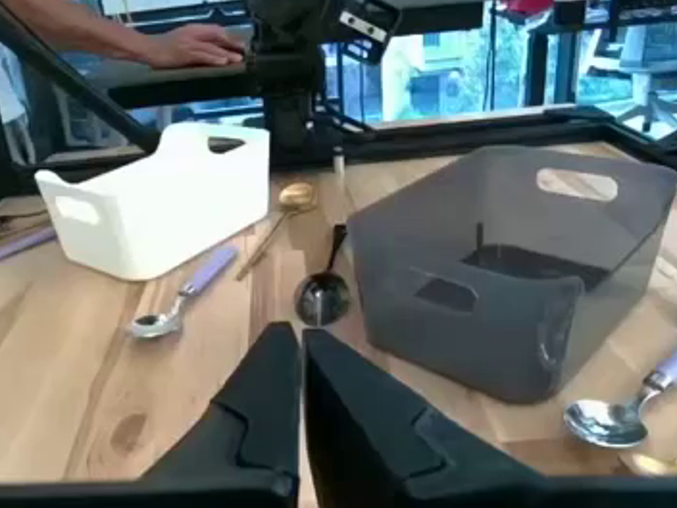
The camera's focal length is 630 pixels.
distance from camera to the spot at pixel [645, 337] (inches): 16.3
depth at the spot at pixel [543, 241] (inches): 20.7
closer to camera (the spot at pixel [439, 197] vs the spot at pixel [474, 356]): spot at pixel [474, 356]
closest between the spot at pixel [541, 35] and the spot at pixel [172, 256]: spot at pixel [172, 256]
